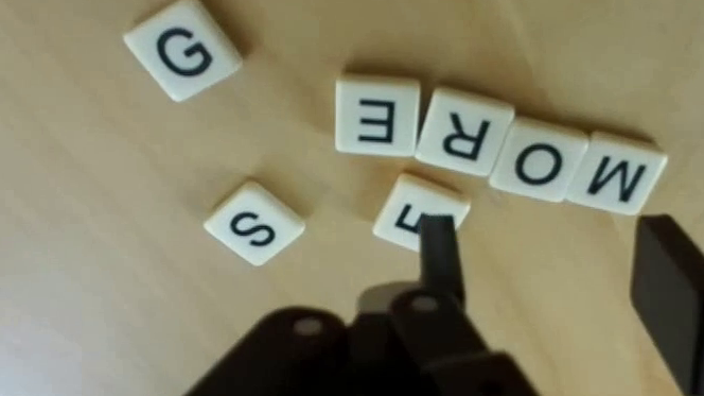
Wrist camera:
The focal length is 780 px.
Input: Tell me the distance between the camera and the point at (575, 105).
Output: around 17.2 centimetres
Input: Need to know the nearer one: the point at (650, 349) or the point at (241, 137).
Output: the point at (241, 137)
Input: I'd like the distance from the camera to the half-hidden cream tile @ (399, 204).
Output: around 18.9 centimetres
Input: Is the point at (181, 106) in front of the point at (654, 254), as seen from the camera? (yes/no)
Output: no
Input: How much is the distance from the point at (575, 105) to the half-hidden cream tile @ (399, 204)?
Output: around 4.8 centimetres
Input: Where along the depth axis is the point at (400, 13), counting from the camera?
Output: around 16.2 centimetres
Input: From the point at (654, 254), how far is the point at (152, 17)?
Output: around 11.4 centimetres
